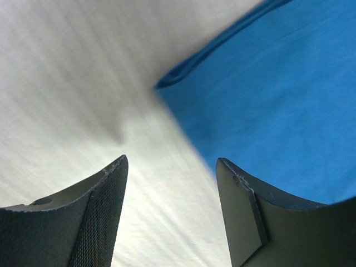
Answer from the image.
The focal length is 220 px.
Which is closer to the camera if you compare the blue t-shirt at <278, 100> and the spot at <67, 107>? Answer: The spot at <67, 107>.
So how far away from us is the spot at <345, 113> in this picture? Answer: 21.1 cm.
How far into the scene is the spot at <268, 147>, counting from the camera? Answer: 20.2 cm.
Which object lies further away from the lens, the spot at <220, 57> or the spot at <98, 188>? Answer: The spot at <220, 57>.
What is the Euclidean distance between the blue t-shirt at <278, 100> and the spot at <345, 113>? Answer: 8.6 cm.
How much is the distance from the spot at <98, 188> to the spot at <216, 21>? Answer: 12.0 cm.
which is deeper the spot at <216, 21> or the spot at <99, 153> Answer: The spot at <99, 153>.
Estimate, in the real 3D scene, the distance from the spot at <268, 147> to the spot at <67, 107>. Answer: 16.9 cm.
